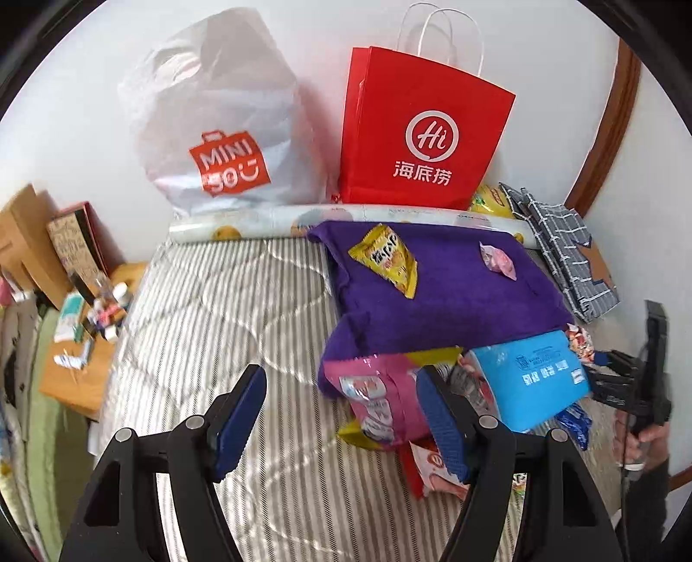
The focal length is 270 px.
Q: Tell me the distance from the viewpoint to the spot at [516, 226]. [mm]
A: 411 mm.
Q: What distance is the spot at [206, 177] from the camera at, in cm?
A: 28.8 cm.
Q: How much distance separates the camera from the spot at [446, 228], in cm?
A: 36.6 cm.
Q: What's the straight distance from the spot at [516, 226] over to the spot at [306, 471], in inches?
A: 20.1 in.
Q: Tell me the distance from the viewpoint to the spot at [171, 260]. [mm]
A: 310 mm.
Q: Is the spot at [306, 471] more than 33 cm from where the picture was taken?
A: No.
